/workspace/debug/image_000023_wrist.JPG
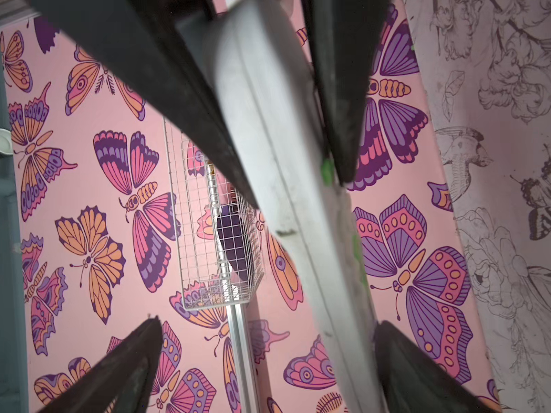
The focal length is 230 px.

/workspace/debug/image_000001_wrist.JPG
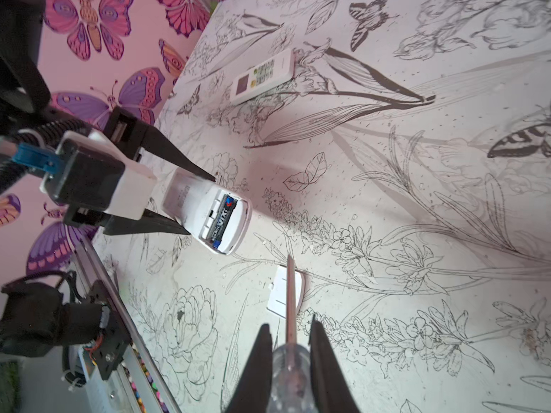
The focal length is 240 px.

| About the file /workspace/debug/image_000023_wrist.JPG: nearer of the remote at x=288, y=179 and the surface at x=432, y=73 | remote at x=288, y=179 |
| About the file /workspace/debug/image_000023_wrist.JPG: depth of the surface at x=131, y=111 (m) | 0.53 |
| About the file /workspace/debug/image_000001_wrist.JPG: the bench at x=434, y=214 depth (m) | 0.21 |
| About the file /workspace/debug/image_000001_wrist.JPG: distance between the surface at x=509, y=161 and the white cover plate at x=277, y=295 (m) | 0.25 |
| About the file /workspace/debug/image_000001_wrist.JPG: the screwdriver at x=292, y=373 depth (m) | 0.07 |
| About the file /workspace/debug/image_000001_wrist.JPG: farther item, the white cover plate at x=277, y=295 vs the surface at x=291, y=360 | white cover plate at x=277, y=295 |
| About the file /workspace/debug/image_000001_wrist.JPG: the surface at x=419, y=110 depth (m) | 0.25 |
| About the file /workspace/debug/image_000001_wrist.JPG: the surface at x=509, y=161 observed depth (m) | 0.19 |
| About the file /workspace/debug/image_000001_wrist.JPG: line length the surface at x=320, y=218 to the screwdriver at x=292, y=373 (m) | 0.21 |
